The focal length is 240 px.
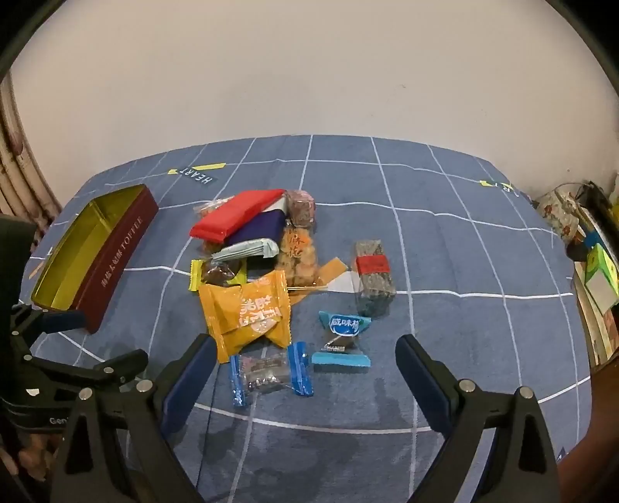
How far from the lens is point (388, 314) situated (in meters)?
0.201

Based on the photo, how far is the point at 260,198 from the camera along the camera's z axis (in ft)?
0.844

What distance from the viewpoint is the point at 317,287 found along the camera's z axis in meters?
0.219

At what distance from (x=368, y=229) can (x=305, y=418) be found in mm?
208

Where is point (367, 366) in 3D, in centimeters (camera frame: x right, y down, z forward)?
(4.6, 7.5, 16.3)

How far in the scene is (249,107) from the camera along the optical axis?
41.6 cm

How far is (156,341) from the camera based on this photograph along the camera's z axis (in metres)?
0.192

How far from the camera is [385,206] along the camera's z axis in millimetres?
294

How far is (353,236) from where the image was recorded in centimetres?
26.2

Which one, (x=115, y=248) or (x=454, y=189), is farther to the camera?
(x=454, y=189)

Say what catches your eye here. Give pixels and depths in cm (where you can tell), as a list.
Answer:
- blue-wrapped sweet [342, 340]: 16.6 cm
- yellow-edged wrapper [216, 272]: 21.8 cm
- red packet [236, 218]: 23.1 cm
- orange packet [247, 313]: 17.7 cm
- red band [373, 264]

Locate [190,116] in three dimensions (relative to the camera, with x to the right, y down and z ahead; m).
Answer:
(-0.271, -0.354, 0.428)

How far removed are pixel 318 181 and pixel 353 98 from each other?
22.7 cm

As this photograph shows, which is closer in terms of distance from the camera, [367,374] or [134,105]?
[367,374]

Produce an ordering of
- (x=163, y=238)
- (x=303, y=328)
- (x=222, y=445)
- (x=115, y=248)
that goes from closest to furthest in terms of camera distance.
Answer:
(x=222, y=445) → (x=303, y=328) → (x=115, y=248) → (x=163, y=238)

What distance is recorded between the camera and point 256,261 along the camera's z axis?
245 mm

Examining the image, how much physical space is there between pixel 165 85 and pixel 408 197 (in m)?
0.578

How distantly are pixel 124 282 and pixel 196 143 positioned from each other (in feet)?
1.336
